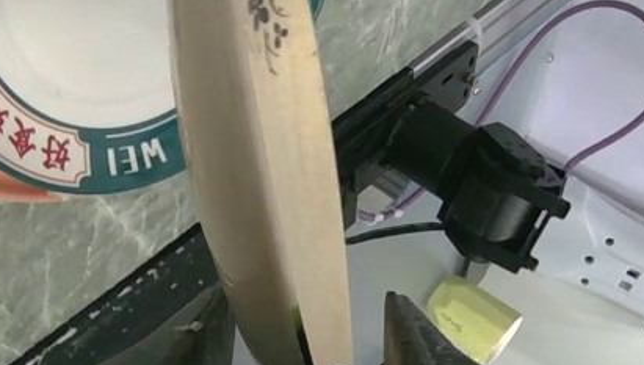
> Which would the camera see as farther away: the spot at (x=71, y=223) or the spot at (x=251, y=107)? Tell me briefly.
Probably the spot at (x=71, y=223).
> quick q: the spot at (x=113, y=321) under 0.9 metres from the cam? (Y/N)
Y
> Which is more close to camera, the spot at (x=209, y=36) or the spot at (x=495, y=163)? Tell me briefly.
The spot at (x=209, y=36).
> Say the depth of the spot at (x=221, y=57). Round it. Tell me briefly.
Roughly 0.11 metres from the viewpoint.
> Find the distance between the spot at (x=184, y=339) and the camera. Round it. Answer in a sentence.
It's about 0.11 metres away.
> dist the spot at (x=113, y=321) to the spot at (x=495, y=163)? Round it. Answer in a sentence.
It comes to 0.28 metres.
